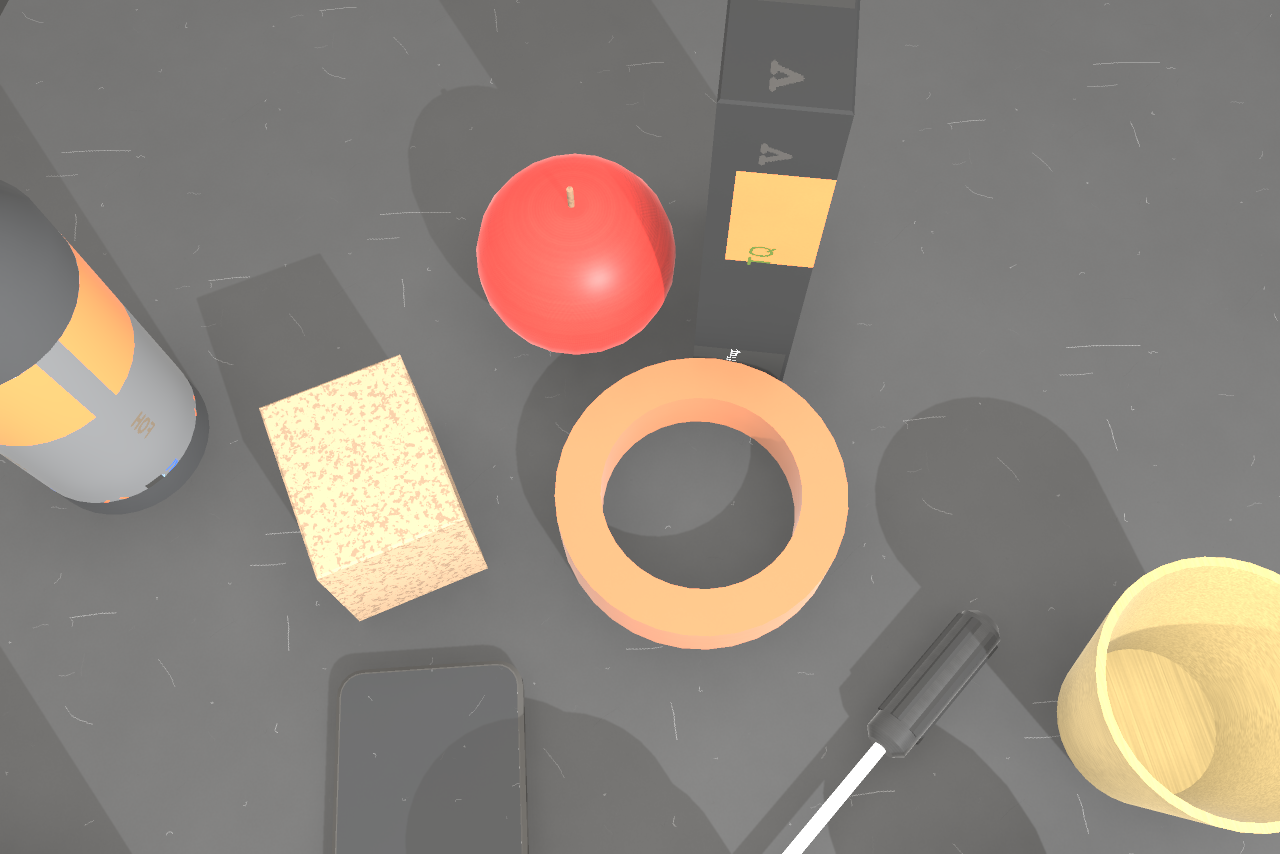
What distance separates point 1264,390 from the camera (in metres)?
0.479

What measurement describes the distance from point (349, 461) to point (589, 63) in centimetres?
24.3

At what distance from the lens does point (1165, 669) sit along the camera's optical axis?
1.417 ft

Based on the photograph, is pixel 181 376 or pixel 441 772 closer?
pixel 441 772

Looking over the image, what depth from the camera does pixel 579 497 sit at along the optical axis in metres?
0.437

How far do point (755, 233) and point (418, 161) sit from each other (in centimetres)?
21.1

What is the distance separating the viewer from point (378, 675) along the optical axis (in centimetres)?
42.8

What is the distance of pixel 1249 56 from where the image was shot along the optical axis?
54.3cm

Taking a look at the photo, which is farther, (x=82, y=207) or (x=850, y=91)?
(x=82, y=207)

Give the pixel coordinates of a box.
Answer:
[773,171]

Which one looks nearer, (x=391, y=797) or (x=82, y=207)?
(x=391, y=797)

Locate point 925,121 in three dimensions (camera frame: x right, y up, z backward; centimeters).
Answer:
(13.0, 13.9, -52.9)

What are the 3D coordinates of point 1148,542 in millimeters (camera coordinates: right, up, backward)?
(199, -45, -455)

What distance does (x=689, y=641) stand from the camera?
0.427 m

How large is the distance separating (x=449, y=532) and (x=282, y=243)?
0.183 metres

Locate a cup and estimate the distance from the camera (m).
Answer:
[1184,696], 0.428 m

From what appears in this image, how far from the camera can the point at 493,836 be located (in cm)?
40.7

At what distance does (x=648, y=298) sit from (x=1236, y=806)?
0.868ft

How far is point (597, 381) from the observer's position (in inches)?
18.94
